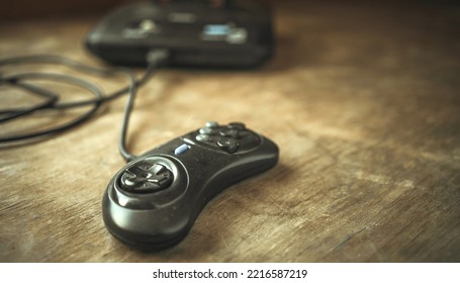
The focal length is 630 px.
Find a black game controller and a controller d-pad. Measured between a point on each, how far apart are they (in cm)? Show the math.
Black game controller: pixel (181, 183), depth ≈ 39.0 cm
Controller d-pad: pixel (146, 177), depth ≈ 38.8 cm
Offset across the image ≈ 2.2 cm
Depth offset = 39.0 − 38.8 = 0.2 cm
Distance = √(offset across the image² + depth offset²) = √(2.2² + 0.2²) = 2.2 cm
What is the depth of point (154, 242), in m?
0.37
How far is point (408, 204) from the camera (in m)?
0.42
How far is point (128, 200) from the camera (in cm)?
37.5
